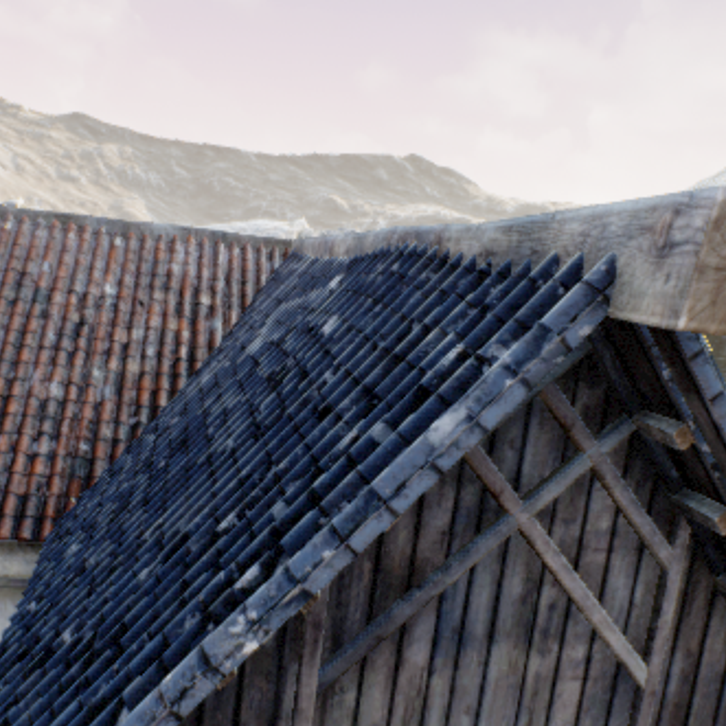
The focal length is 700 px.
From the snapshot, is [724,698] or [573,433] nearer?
[573,433]

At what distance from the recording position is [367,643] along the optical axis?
9.56 ft

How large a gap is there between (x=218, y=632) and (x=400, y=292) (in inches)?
87.4

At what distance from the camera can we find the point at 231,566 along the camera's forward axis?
2.74m

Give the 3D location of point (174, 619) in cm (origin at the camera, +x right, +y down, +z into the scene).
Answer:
(-76, 103, 274)

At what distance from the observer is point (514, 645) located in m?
3.14

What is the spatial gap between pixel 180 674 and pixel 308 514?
70 cm

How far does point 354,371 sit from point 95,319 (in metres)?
5.38

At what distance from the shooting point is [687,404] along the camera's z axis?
276 centimetres

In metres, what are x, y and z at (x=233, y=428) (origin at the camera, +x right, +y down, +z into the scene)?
(-0.85, 0.43, 4.47)

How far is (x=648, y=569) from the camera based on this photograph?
3.24 m

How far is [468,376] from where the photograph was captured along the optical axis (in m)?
2.56

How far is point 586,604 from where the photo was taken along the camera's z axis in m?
3.15

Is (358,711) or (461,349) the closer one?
(461,349)

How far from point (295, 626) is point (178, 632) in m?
0.47

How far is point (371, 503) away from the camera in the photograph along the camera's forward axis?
235 cm

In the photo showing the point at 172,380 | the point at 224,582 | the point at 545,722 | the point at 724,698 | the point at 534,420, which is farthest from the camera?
the point at 172,380

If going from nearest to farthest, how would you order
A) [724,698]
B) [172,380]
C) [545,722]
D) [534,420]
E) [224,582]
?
[224,582]
[534,420]
[545,722]
[724,698]
[172,380]

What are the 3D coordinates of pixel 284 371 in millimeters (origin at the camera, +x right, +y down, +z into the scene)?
(-526, 62, 4516)

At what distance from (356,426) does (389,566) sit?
60 cm

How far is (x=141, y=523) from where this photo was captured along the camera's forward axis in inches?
174

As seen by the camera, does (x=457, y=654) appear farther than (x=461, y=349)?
Yes

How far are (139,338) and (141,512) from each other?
12.5 feet
